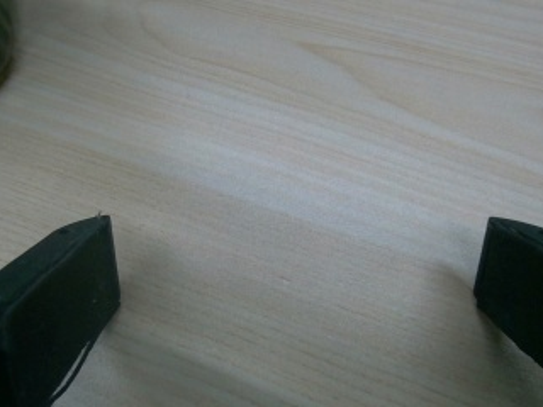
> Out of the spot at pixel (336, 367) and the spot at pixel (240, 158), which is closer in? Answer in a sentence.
It looks like the spot at pixel (336, 367) is nearer.
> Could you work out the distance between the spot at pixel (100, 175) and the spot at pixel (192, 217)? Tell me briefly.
Around 1.3 inches.
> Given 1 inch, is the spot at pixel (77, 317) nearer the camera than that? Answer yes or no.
no
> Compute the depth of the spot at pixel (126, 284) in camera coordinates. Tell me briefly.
3.9 inches or so.
